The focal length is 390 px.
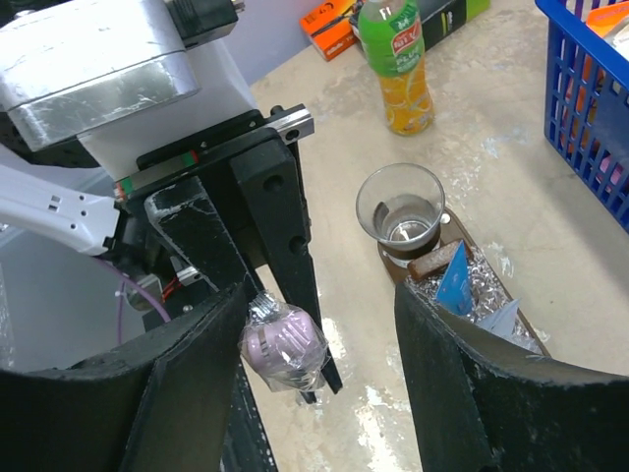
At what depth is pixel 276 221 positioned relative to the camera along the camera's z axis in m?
0.15

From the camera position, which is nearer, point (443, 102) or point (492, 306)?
point (492, 306)

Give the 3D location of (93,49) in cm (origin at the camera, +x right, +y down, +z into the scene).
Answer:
(-5.0, -4.2, 8.3)

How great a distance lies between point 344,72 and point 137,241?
1.322 feet

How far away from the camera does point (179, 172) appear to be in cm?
13.5

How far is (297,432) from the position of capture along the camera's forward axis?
45.1 cm

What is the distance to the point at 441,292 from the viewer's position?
276mm

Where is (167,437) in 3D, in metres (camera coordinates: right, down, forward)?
(-0.029, 0.036, 0.071)

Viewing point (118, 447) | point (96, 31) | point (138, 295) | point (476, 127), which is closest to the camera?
point (118, 447)

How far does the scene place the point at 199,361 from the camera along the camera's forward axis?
0.09m

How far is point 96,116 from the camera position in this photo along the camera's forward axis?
87mm

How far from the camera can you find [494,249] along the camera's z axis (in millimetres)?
446

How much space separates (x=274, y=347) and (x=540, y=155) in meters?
0.46

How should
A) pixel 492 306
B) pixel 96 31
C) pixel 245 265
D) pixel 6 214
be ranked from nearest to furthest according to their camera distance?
pixel 96 31 → pixel 245 265 → pixel 492 306 → pixel 6 214

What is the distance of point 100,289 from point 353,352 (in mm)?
434

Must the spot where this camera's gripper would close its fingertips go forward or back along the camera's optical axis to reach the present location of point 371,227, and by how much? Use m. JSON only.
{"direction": "forward", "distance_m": 0.235}

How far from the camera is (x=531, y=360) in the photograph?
7.3cm

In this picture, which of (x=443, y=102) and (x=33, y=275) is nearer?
(x=443, y=102)

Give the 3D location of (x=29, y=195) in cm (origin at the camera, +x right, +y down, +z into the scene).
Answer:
(-30.5, -4.9, 39.8)

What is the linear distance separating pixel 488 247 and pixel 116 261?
0.45 m

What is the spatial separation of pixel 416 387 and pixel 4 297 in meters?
0.84

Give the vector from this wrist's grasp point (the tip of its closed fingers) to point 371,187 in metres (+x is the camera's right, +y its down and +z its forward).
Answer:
(0.049, -0.072, 0.232)

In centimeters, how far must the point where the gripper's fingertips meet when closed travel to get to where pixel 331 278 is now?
35.4

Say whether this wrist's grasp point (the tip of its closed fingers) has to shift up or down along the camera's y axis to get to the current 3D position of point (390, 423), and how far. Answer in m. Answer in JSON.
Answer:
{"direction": "down", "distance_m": 0.181}

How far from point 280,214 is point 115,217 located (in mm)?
376

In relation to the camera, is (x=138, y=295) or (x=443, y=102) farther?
(x=138, y=295)

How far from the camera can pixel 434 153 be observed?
0.51m
